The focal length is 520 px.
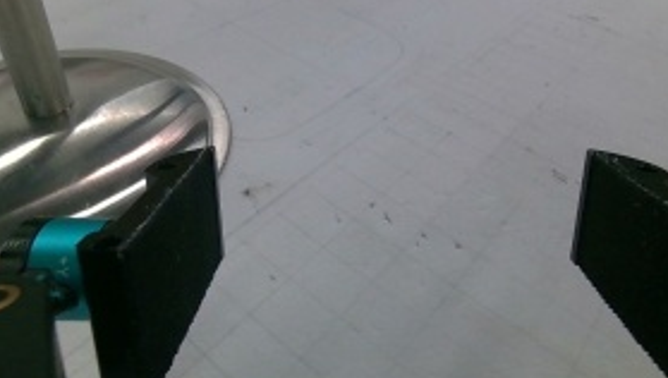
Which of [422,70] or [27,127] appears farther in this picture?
[422,70]

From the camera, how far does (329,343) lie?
0.571 feet

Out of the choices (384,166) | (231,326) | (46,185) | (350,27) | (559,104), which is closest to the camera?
(231,326)

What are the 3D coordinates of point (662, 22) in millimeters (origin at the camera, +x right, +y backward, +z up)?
(259, -393, 131)

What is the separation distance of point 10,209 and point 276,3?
22.0 centimetres

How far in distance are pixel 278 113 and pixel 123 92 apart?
0.245 ft

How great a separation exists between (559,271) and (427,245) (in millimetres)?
53

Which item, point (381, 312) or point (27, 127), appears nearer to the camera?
point (381, 312)

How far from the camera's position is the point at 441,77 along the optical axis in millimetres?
299

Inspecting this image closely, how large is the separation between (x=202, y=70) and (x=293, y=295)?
0.149 meters

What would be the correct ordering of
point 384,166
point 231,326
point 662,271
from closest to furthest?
1. point 662,271
2. point 231,326
3. point 384,166

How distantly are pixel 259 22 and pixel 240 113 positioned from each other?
0.096m

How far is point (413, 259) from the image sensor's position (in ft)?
0.664

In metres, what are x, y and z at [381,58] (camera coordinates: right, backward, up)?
(0.029, -0.309, 0.079)

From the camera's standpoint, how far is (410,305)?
7.39 inches

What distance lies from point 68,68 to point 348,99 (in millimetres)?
142

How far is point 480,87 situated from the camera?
0.974ft

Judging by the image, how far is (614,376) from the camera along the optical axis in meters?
0.176

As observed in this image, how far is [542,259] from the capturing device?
20.9cm

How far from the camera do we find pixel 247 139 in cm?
24.2

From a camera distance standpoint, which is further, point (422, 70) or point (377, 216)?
point (422, 70)

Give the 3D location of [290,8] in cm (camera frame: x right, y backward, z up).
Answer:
(-2.9, -34.2, 12.2)

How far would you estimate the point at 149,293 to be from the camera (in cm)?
7.7
